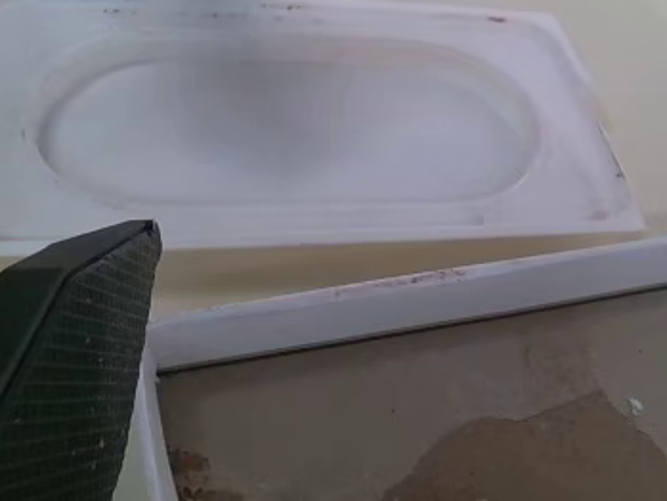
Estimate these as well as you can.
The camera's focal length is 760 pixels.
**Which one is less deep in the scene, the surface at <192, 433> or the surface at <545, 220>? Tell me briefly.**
The surface at <192, 433>, it seems.

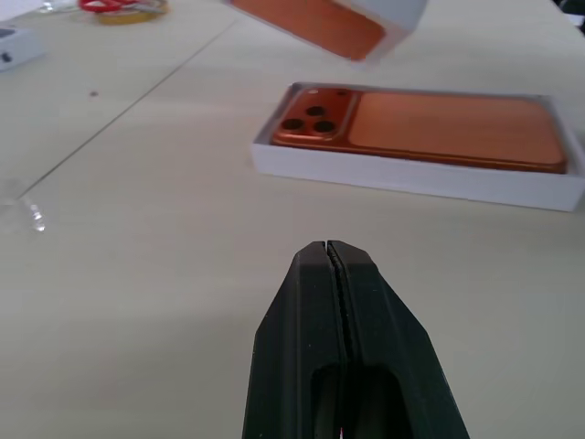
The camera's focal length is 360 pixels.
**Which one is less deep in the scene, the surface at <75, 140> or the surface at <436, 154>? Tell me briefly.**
The surface at <436, 154>, it seems.

